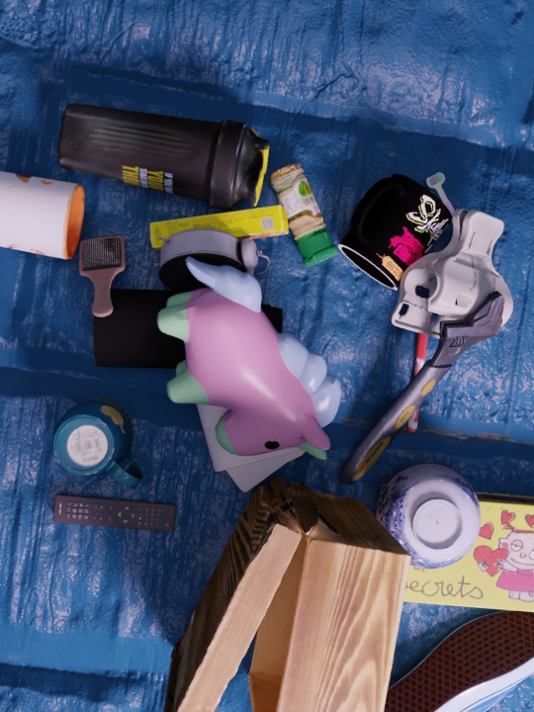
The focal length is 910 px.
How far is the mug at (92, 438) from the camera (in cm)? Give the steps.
Edge pixels: (53, 440), (132, 440)
Real size across the line of sight: about 8.6 cm
Apparent size = 132 - 53 = 79 px
Depth = focal length * real size / apparent size = 910 * 8.6 / 79 = 99.1 cm
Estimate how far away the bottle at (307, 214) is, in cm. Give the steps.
Edge pixels: (281, 167), (321, 262)
Real size across the line of sight: about 11.5 cm
Apparent size = sqrt((321 - 281)^2 + (262 - 167)^2) = 103 px
Depth = focal length * real size / apparent size = 910 * 11.5 / 103 = 101.6 cm
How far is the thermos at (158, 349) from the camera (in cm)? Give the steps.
Edge pixels: (92, 327), (282, 330)
Real size across the line of sight: about 20.7 cm
Apparent size = sqrt((282 - 92)^2 + (330 - 327)^2) = 190 px
Depth = focal length * real size / apparent size = 910 * 20.7 / 190 = 99.1 cm
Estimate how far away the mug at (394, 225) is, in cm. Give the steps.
Edge pixels: (425, 186), (361, 270)
Real size across the line of sight: about 11.5 cm
Apparent size = sqrt((425 - 361)^2 + (270 - 186)^2) = 106 px
Depth = focal length * real size / apparent size = 910 * 11.5 / 106 = 98.7 cm
